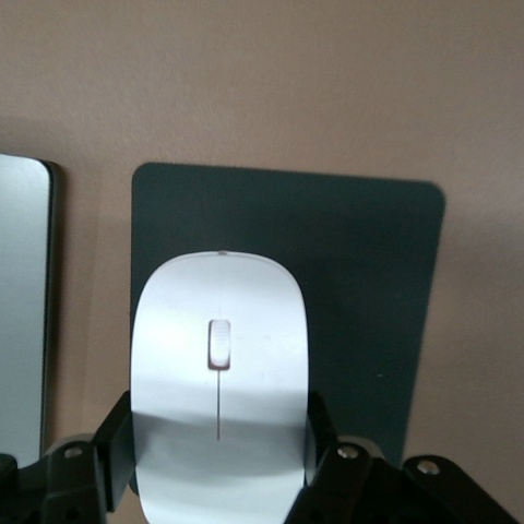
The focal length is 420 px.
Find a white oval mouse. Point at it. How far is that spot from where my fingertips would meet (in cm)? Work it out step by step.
Where the fingertips would meet: pixel (221, 426), depth ≈ 16.4 cm
White oval mouse: pixel (218, 349), depth ≈ 12.9 cm
Ahead = object depth - fingertip depth = 12.9 - 16.4 = -3.5 cm
Right of the fingertips ≈ 0.1 cm
Down from the fingertips ≈ -3.7 cm
Distance = sqrt(ahead^2 + right^2 + down^2) = sqrt((-3.5)^2 + 0.1^2 + (-3.7)^2) = 5.1 cm
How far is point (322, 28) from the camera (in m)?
0.202
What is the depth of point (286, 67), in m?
0.207
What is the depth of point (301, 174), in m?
0.216
